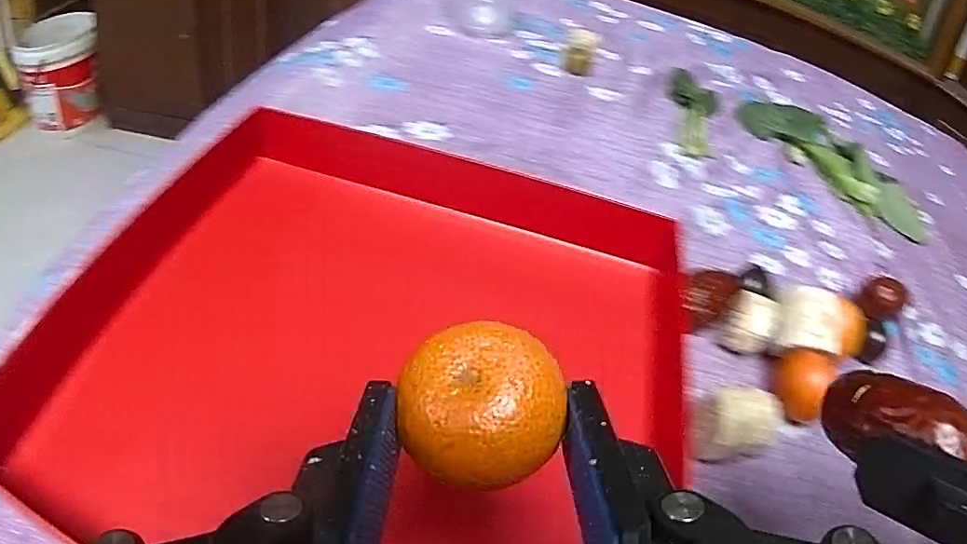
1. Is the orange @ (482, 396) narrow enough to grasp if the fingers open to 60mm? Write 1 for yes and 0 for no.
1
2. If the robot picked up the red tray @ (223, 337), which horizontal direction would it need to carry it to reach the orange @ (482, 396)?
right
3. quick one: does the dark brown fruit @ (864, 404) move right or left to get to the red tray @ (223, 337)?
left
4. What depth direction, closer to the camera or farther from it, takes the red tray @ (223, 337) to the dark brown fruit @ (864, 404)?
closer
5. versus the red tray @ (223, 337), is the orange @ (482, 396) farther or closer in camera depth?
closer
